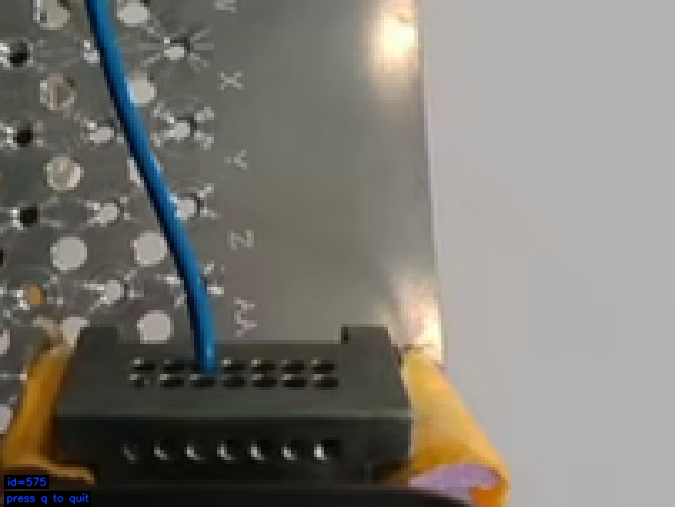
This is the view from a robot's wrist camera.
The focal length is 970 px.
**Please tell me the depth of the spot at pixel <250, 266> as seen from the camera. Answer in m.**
It's about 0.244m away.

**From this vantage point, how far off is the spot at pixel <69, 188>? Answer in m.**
Its depth is about 0.235m.

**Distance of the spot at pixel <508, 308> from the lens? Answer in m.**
Depth: 0.262m.

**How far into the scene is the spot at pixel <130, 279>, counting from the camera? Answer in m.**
The depth is 0.237m.

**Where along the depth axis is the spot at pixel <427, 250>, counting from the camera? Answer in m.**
It's about 0.254m away.

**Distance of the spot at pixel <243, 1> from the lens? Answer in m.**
About 0.245m.

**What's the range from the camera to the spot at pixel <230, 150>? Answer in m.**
Approximately 0.244m.

